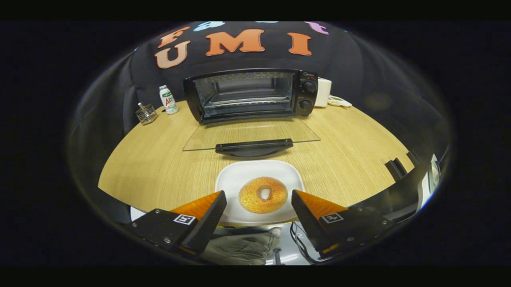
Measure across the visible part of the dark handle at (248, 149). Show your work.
Actual span ≈ 15.8 cm
Edge pixels: (215, 152), (292, 146)
Span in the image = √((292 − 215)² + (152 − 146)²) = 77 px
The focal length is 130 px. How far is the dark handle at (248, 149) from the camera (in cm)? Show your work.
Depth = focal length × actual span ÷ span in the image = 130 × 15.8 ÷ 77 = 26.7 cm
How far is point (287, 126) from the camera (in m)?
0.382
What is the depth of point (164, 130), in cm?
42.8
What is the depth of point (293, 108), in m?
0.387
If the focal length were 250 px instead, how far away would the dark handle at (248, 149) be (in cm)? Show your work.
Depth = focal length × actual span ÷ span in the image = 250 × 15.8 ÷ 77 = 51.3 cm
